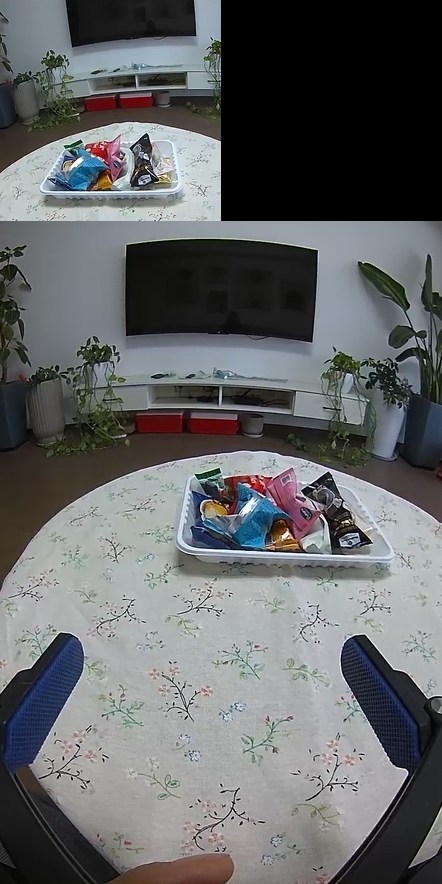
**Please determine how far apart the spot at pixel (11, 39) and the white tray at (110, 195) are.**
8.6 ft

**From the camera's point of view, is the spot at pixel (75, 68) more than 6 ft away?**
Yes

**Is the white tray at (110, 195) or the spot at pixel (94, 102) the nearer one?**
The white tray at (110, 195)

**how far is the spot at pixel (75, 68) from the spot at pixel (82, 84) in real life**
1.1 ft

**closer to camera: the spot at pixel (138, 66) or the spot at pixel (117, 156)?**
The spot at pixel (117, 156)

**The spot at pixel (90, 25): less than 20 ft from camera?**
Yes

